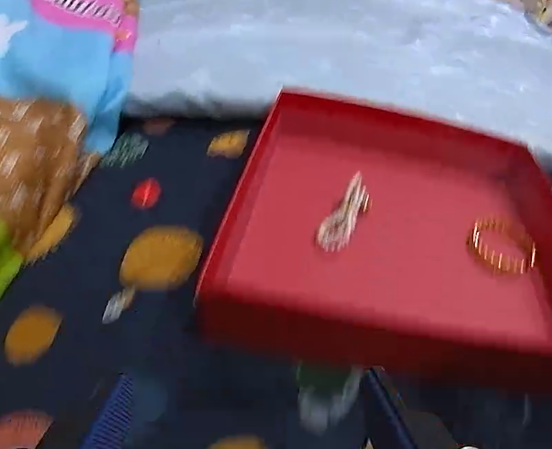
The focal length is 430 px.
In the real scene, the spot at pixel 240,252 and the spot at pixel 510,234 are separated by 22.1 cm, point to point.
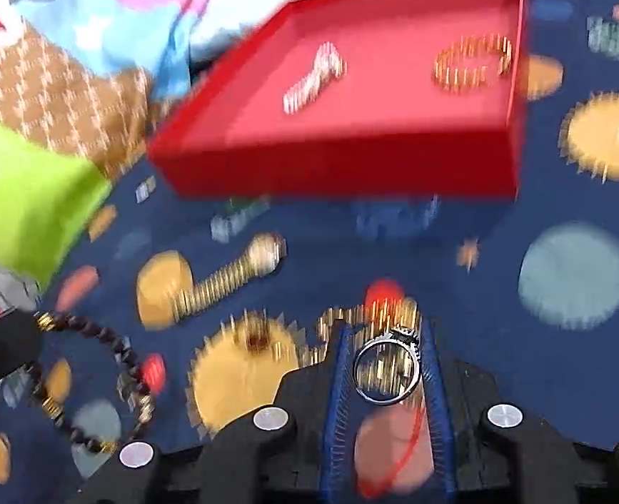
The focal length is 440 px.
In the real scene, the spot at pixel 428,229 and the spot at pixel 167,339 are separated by 16.0 cm, point to point.
